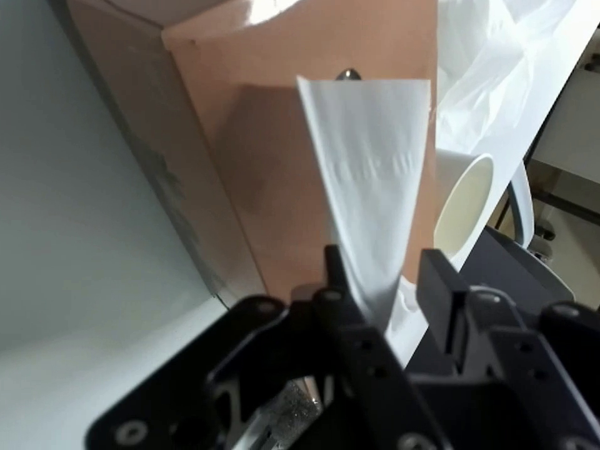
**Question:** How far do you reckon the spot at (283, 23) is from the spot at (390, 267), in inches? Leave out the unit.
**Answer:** 3.2

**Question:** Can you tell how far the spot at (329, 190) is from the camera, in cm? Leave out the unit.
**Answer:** 14.0

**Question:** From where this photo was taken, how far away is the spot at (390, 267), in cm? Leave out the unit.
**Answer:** 14.8

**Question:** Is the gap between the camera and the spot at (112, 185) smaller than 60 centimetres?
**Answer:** Yes

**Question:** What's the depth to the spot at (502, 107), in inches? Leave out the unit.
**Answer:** 19.2

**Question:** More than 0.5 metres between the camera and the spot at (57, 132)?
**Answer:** No

